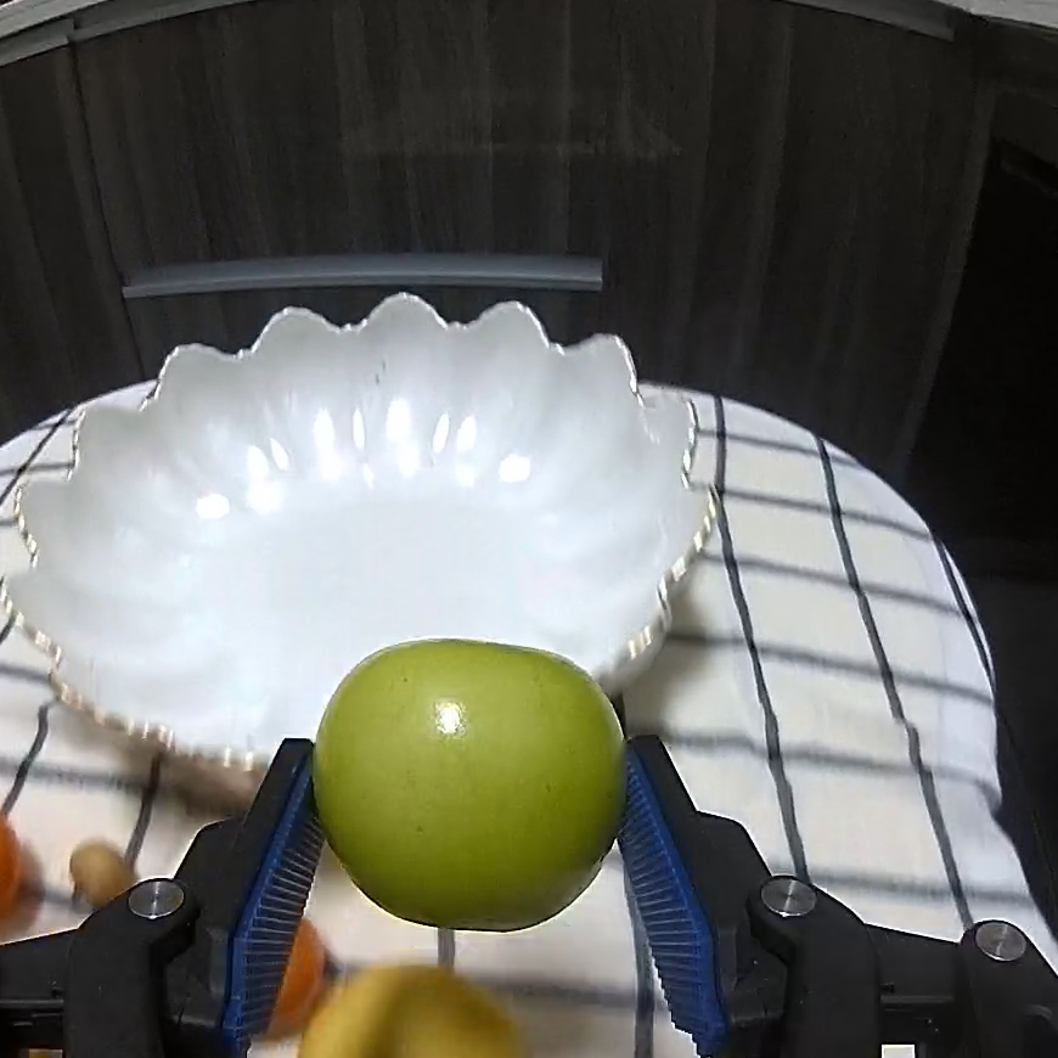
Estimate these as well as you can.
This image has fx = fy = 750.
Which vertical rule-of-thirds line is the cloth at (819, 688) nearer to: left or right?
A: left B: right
B
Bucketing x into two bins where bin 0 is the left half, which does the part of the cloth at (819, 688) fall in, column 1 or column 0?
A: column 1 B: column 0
A
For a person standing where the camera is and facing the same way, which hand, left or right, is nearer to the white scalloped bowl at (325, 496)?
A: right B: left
B
